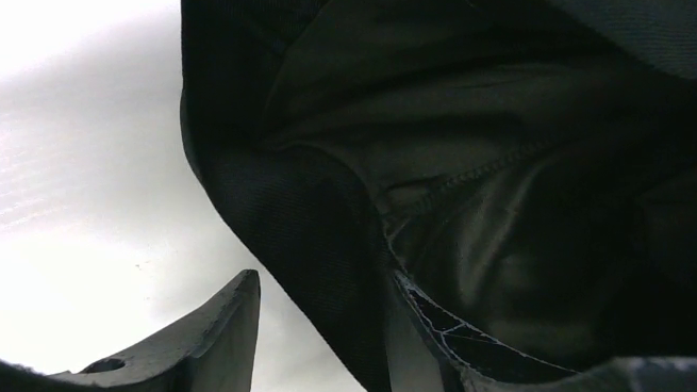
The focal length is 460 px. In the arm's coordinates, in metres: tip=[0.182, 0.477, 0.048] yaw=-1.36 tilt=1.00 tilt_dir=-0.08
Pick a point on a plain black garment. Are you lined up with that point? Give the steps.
Plain black garment: pixel (478, 134)
Spot straight below the gripper: (306, 276)
Error right in the image ≈ 0.069 m
Error up in the image ≈ 0.055 m
Image right, in the arm's axes = (cos(yaw), sin(yaw)) = (cos(-1.36), sin(-1.36)) = (0.209, -0.978)
Image up, in the arm's axes = (-sin(yaw), cos(yaw)) = (0.978, 0.209)
Move = error right × image right + error up × image up = 0.069 × (0.209, -0.978) + 0.055 × (0.978, 0.209) = (0.068, -0.056) m
Target = tip + move = (0.182, 0.477) + (0.068, -0.056) = (0.250, 0.421) m
Distance to move = √(0.068² + (-0.056)²) = 0.088 m
Lined up (within 0.02 m)? 0.088 ≥ 0.02, so no
